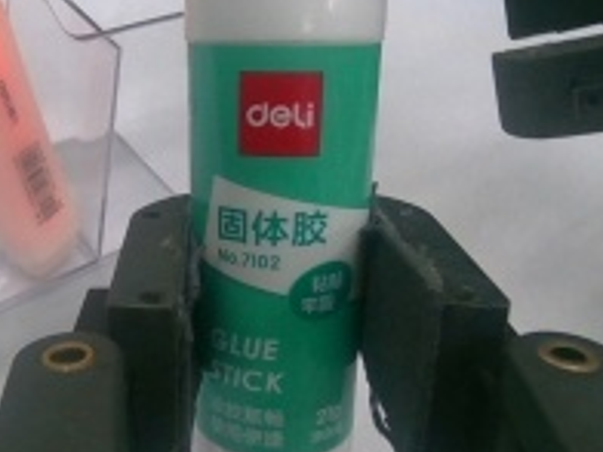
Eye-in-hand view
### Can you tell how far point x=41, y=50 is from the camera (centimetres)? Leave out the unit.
14

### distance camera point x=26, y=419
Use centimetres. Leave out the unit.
6

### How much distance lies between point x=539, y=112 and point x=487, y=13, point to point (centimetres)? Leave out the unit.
27

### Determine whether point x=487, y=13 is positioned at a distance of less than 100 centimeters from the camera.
Yes

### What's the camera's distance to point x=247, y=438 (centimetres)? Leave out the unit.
10

